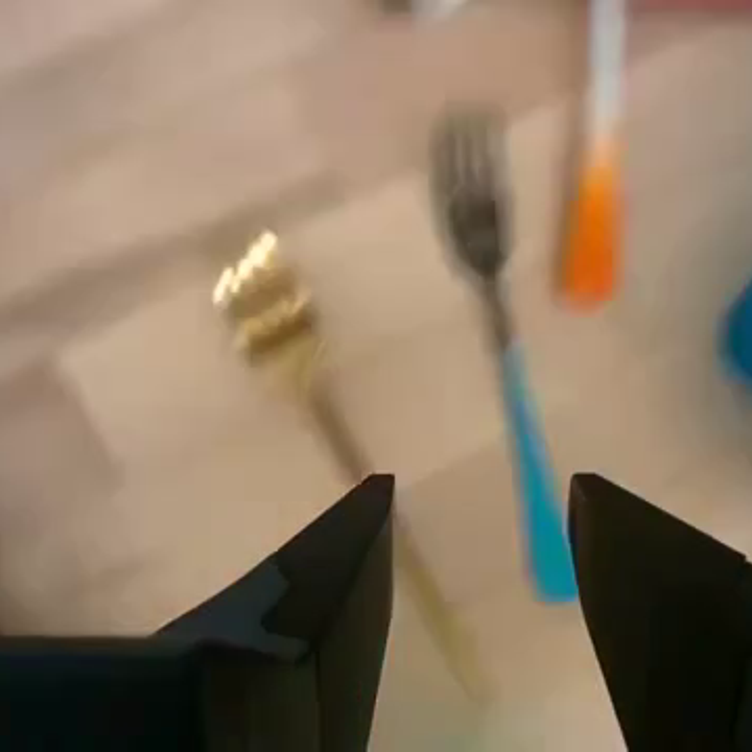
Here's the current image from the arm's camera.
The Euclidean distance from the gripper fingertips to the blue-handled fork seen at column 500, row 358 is 13.0 centimeters.
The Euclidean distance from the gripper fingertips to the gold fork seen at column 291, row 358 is 12.8 centimeters.
